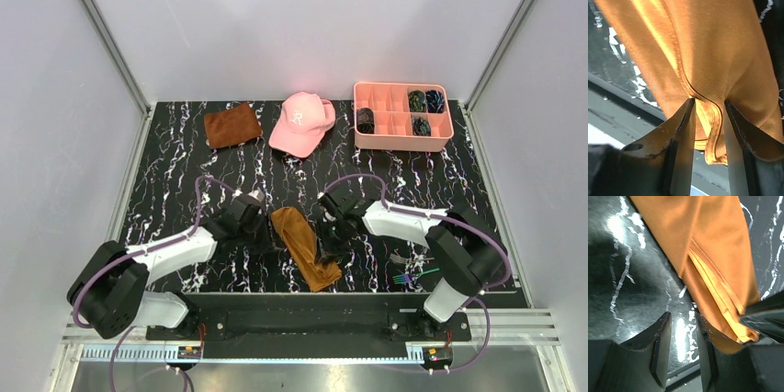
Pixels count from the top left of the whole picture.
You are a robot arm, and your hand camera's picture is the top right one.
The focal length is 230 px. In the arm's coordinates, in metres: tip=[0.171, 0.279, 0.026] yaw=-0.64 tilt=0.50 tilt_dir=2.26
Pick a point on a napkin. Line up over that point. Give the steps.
Napkin: at (696, 22)
Going straight down, the gripper lands at: (707, 106)
Offset right in the image ≈ -0.005 m
Offset up in the image ≈ 0.061 m
Image right, in the arm's axes = (cos(yaw), sin(yaw)) = (cos(-0.64), sin(-0.64)) = (0.802, -0.597)
Image up, in the arm's axes = (-sin(yaw), cos(yaw)) = (0.597, 0.802)
Move = offset right · image right + offset up · image up = -0.005 · (0.802, -0.597) + 0.061 · (0.597, 0.802) = (0.032, 0.052) m
New position = tip + move = (0.171, 0.279) + (0.032, 0.052) = (0.203, 0.331) m
Length of the move = √(0.032² + 0.052²) = 0.061 m
Lined up already (within 0.02 m)? 0.061 ≥ 0.02, so no
